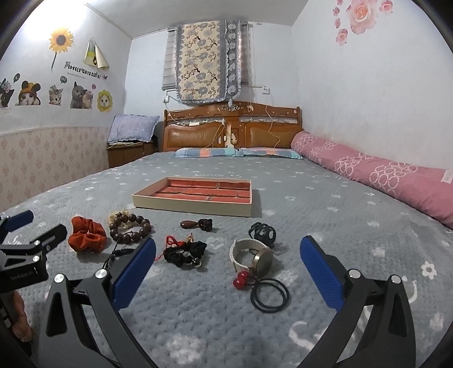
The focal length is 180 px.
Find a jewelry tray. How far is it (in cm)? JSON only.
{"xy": [195, 205], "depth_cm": 42.0}
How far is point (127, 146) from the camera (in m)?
1.825
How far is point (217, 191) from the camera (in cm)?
59.2
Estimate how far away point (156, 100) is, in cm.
208.5
